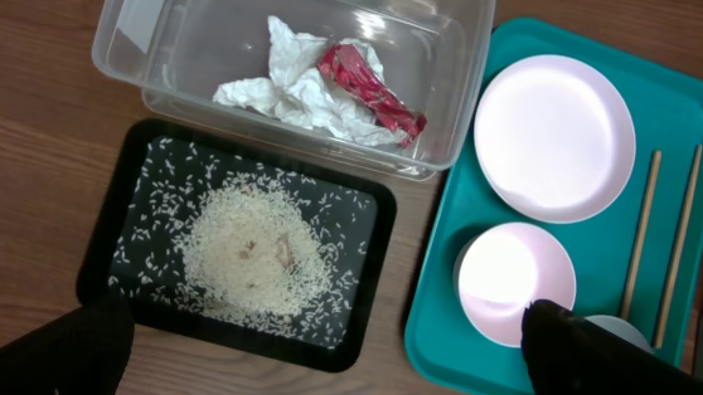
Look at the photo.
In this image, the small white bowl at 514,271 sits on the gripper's right.
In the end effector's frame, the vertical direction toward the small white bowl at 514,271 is down.
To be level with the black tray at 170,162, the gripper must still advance 0.312 metres.
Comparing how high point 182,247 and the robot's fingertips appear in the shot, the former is higher.
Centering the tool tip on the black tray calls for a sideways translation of 0.165 metres to the left.
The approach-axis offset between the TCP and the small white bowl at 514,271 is 0.282 metres.
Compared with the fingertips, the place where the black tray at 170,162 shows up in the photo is higher.
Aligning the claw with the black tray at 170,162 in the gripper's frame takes 0.165 metres to the left and 0.106 metres down.
